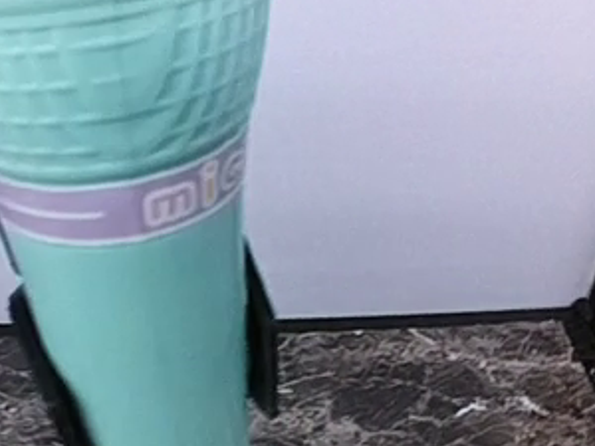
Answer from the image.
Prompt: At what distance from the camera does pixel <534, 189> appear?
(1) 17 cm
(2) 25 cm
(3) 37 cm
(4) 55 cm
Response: (4) 55 cm

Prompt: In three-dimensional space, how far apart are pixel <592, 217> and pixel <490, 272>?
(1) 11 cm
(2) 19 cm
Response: (1) 11 cm

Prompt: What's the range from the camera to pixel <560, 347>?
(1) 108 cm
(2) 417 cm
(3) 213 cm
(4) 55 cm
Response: (4) 55 cm

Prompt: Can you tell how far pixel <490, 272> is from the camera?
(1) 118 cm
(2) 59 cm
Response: (2) 59 cm

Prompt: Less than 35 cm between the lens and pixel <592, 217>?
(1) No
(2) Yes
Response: (1) No

